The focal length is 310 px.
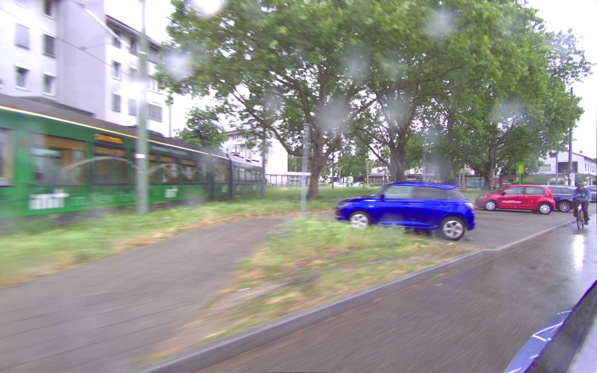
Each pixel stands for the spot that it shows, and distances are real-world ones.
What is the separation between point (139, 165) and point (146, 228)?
3238 millimetres

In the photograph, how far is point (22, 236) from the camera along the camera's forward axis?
5.68 meters

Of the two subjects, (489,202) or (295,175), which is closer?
(489,202)

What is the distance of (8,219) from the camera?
684 cm

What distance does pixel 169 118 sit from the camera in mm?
31696

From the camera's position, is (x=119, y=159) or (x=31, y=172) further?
(x=119, y=159)

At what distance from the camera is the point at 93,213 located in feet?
30.0

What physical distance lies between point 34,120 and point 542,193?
2102cm

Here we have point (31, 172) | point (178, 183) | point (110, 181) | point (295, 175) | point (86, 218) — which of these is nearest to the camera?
point (31, 172)

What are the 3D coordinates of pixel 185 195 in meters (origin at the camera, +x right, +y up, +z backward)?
(-5.22, -0.56, -14.84)

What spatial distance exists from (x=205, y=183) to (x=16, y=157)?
10384 mm

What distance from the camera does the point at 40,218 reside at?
7026 millimetres

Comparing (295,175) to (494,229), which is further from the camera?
(295,175)

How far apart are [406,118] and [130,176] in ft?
68.7

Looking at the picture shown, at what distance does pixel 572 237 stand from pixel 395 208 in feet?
17.7

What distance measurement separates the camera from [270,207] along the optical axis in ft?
39.6

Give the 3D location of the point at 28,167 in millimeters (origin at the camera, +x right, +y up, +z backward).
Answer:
(-6250, 352, -7248)

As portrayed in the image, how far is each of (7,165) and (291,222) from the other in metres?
6.62

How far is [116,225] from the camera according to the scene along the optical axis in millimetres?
7226

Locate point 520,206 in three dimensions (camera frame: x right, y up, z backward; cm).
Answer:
(1198, -120, -1632)

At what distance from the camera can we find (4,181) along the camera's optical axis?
6860mm

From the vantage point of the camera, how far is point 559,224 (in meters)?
11.8

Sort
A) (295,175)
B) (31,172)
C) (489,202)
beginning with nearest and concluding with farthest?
(31,172), (489,202), (295,175)
